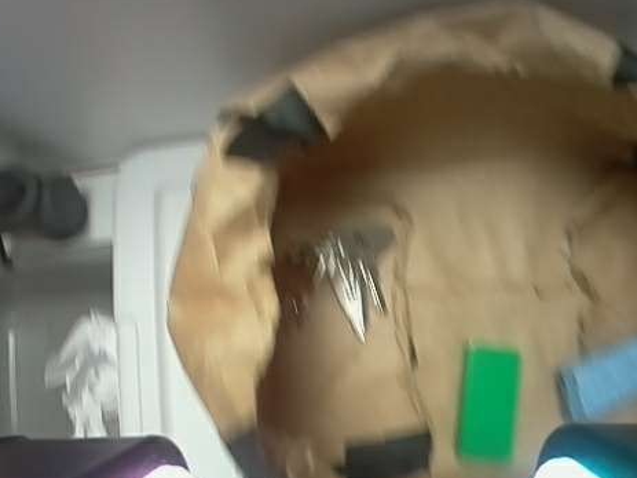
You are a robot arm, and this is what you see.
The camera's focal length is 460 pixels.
The true length of the green block located at <489, 402>, not its pixel size, is 6cm.
Edge to edge, the green block located at <489, 402> spans 3cm.
Comparing the paper bag located at <216, 266> and the green block located at <489, 402>, the smaller distance from the camera belongs to the paper bag.
The estimated distance from the green block located at <489, 402> to the silver keys located at <348, 273> is 11cm.
